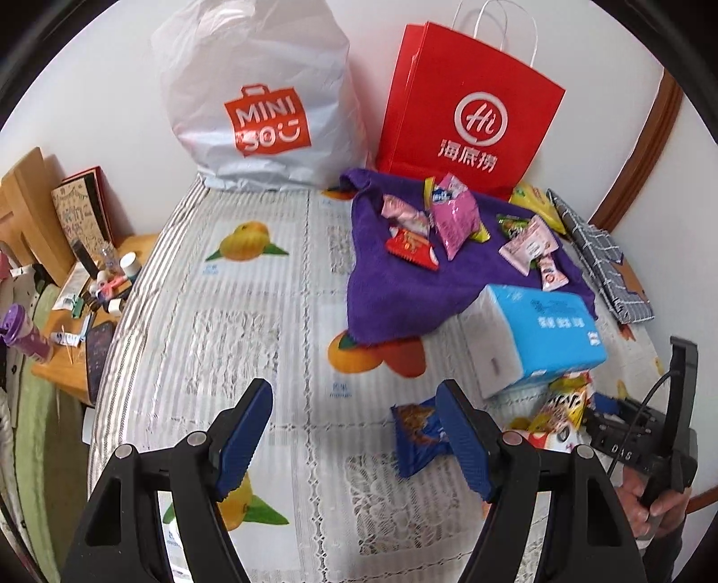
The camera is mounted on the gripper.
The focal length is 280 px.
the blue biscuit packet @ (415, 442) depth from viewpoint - 173 mm
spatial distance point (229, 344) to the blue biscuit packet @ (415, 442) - 161 mm
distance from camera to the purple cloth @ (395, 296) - 221 mm
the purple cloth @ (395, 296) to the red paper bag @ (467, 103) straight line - 299 mm
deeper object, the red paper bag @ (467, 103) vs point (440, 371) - the red paper bag @ (467, 103)
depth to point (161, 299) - 217 mm
